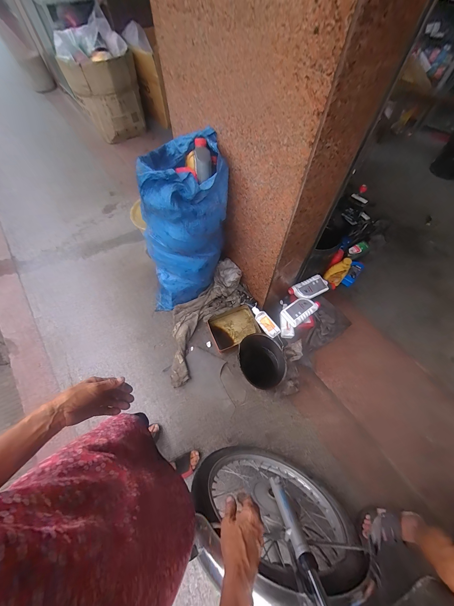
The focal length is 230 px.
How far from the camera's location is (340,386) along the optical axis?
1225 millimetres

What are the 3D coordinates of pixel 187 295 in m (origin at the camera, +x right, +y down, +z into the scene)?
(-0.238, -0.047, 1.381)

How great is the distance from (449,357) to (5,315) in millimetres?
2812

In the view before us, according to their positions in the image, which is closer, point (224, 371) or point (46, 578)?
point (46, 578)

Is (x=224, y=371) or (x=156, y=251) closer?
(x=156, y=251)

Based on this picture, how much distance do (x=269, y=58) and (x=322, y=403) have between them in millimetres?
1414

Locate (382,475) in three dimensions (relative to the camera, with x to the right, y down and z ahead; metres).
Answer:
(0.732, 0.811, 1.088)

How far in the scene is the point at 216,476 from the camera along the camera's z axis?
88.7 cm

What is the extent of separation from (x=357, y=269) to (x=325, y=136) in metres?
1.085

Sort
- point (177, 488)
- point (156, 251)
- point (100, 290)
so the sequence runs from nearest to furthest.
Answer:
point (177, 488), point (156, 251), point (100, 290)

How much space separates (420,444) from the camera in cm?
111.0

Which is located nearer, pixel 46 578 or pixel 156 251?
pixel 46 578

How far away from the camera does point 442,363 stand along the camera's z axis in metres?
1.276

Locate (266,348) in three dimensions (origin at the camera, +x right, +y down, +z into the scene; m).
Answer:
(0.221, 0.256, 1.303)

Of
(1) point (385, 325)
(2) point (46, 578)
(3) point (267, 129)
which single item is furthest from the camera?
(1) point (385, 325)

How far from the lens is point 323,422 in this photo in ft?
3.994

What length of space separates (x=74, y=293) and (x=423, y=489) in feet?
7.232

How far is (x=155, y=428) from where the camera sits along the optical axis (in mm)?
1133

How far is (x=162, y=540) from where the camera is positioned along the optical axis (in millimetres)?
396

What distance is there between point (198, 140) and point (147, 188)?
0.288m

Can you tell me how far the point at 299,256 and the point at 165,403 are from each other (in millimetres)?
1031

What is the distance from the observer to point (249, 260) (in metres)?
1.225

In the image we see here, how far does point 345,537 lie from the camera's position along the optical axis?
760mm
